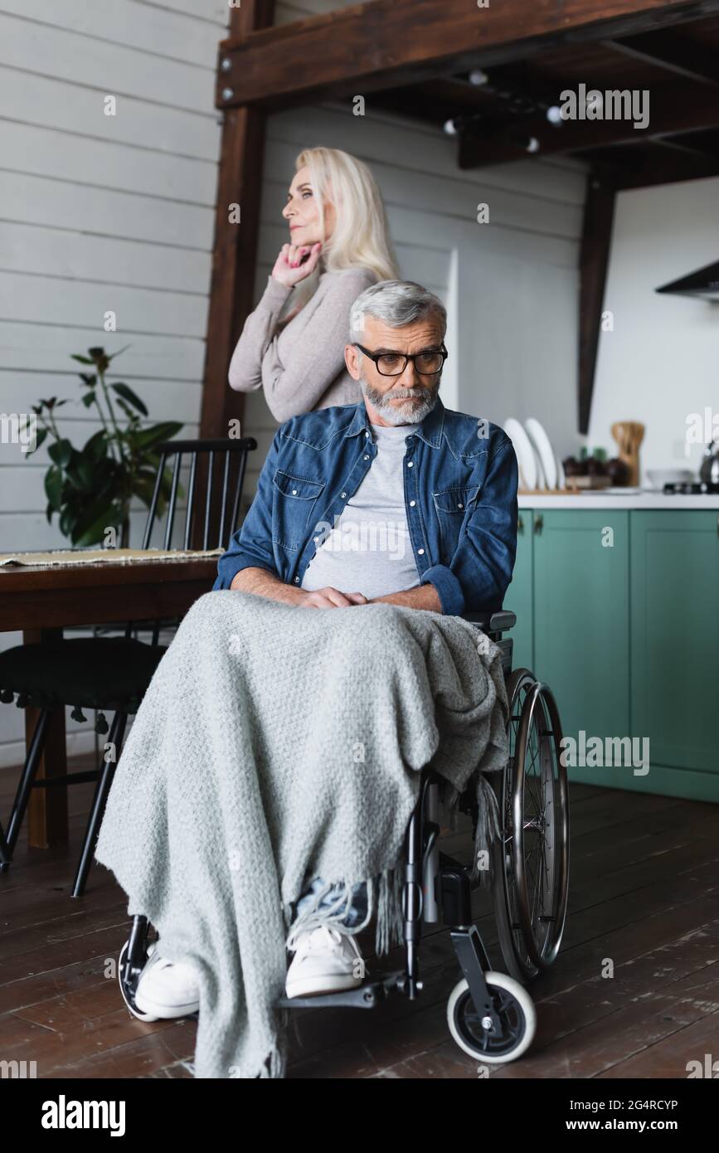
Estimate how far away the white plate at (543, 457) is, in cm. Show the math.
Edge pixels: (532, 418), (556, 489)
Real size: about 26.7 cm
Apparent size = sqrt((556 - 532)^2 + (489 - 418)^2) = 75 px
Focal length: about 1290 px
Depth = focal length * real size / apparent size = 1290 * 26.7 / 75 = 459.2 cm
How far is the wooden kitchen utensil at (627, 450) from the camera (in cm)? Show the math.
Edge pixels: (632, 420), (632, 488)
Real size: about 29.8 cm
Apparent size = 488 - 420 = 68 px
Depth = focal length * real size / apparent size = 1290 * 29.8 / 68 = 565.3 cm
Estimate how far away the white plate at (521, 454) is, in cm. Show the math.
Edge pixels: (512, 418), (534, 490)
Real size: about 26.2 cm
Apparent size = sqrt((534 - 512)^2 + (490 - 418)^2) = 75 px
Depth = focal length * real size / apparent size = 1290 * 26.2 / 75 = 450.6 cm
